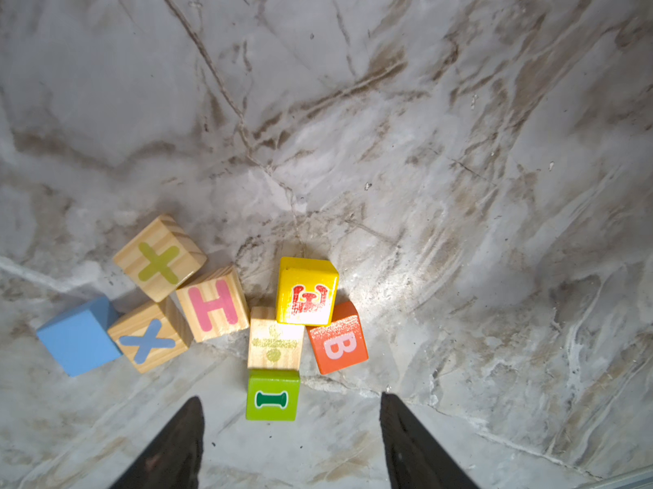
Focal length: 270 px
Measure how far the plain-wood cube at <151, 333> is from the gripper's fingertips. 8.6 cm
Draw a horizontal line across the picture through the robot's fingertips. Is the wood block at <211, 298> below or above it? above
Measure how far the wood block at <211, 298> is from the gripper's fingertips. 6.6 cm
